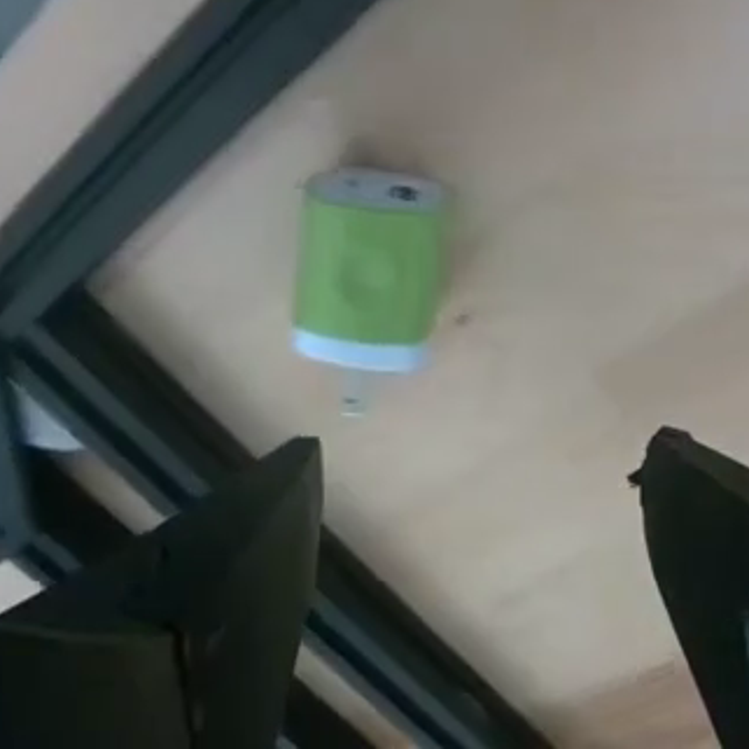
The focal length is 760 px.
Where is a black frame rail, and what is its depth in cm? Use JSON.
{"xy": [10, 330], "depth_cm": 20.0}
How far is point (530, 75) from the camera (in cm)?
15.8
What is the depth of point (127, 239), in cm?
19.9
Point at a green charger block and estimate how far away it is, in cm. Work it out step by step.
Location: (374, 211)
Opposite edges: (361, 370), (378, 170)
Size in the image = sqrt((378 - 361)**2 + (370 - 170)**2) = 201 px
Physical size ~ 4.4 cm
Distance = focal length * physical size / size in the image = 760 * 4.4 / 201 = 16.6 cm
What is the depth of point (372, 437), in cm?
21.4
